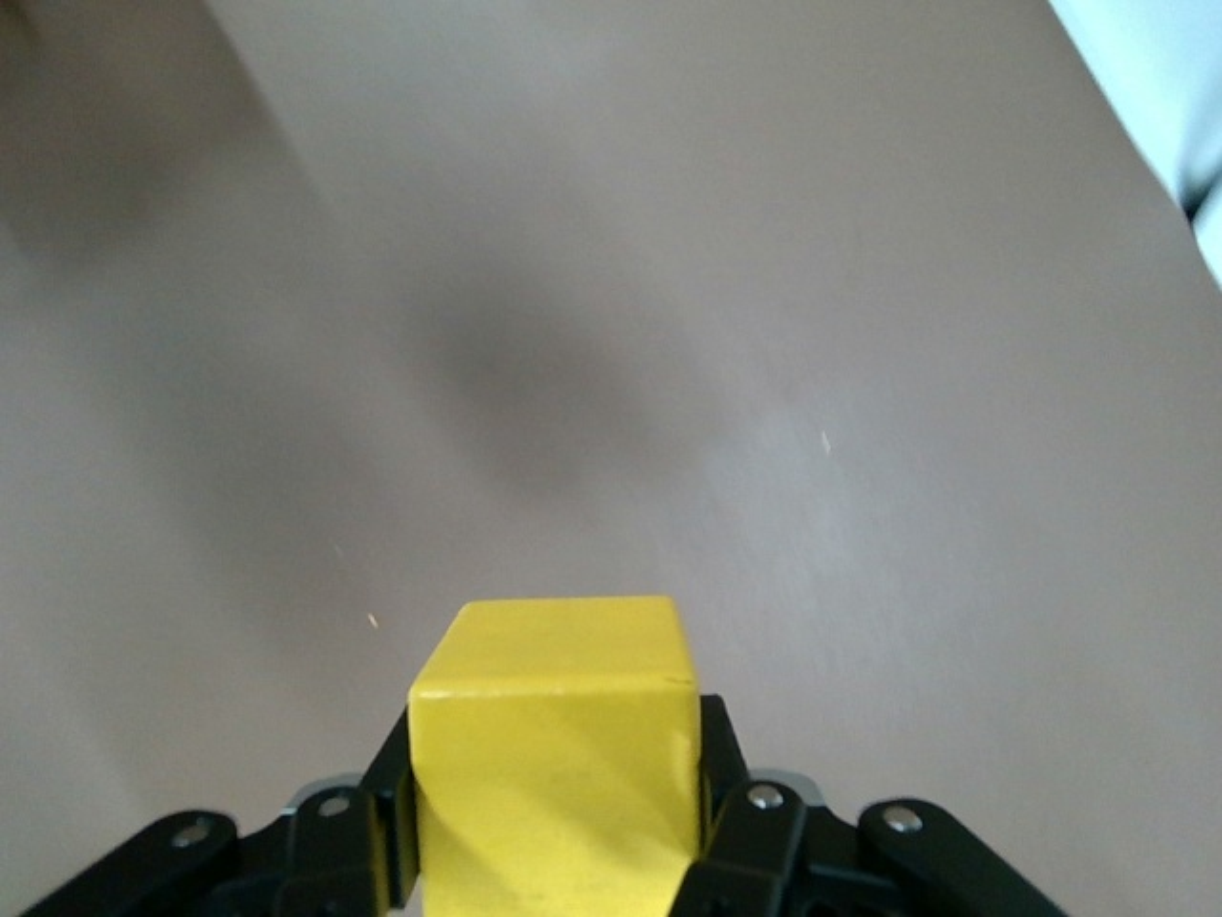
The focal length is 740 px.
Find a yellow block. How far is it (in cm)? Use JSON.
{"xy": [554, 707], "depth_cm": 12.7}
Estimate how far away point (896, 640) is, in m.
0.400
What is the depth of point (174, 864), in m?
0.099
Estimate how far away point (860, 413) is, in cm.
39.1
